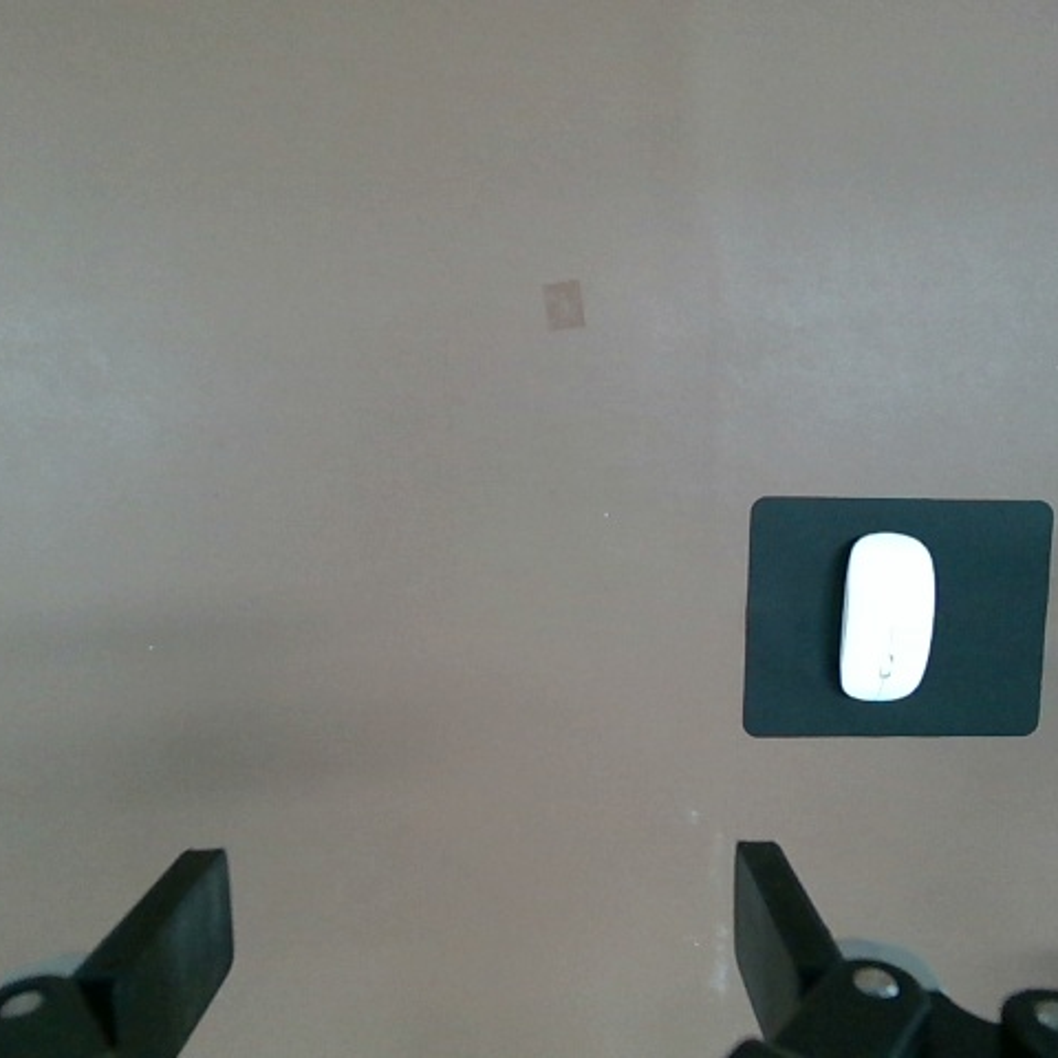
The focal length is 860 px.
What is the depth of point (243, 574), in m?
0.55
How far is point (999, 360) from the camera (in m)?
0.56
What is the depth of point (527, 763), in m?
0.57
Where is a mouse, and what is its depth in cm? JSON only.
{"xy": [889, 600], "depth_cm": 55.9}
